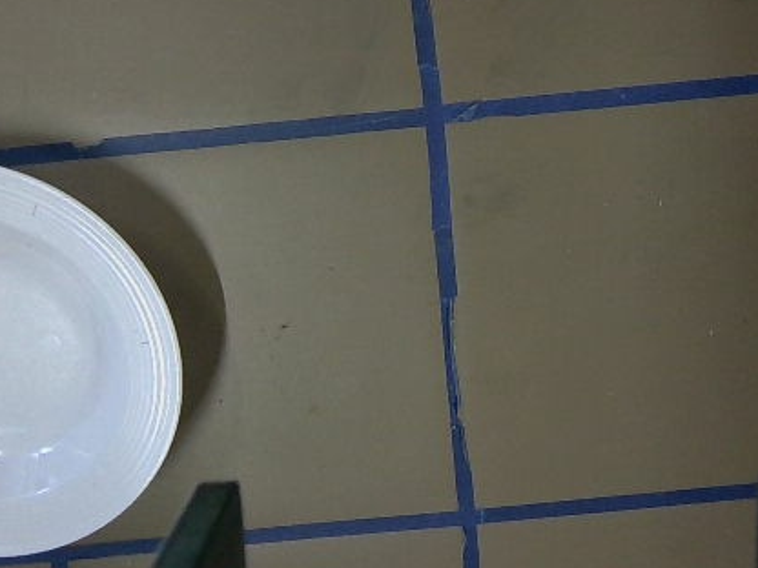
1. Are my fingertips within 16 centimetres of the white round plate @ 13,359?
no
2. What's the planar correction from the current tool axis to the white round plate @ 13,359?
left: 24.6 centimetres; down: 6.4 centimetres
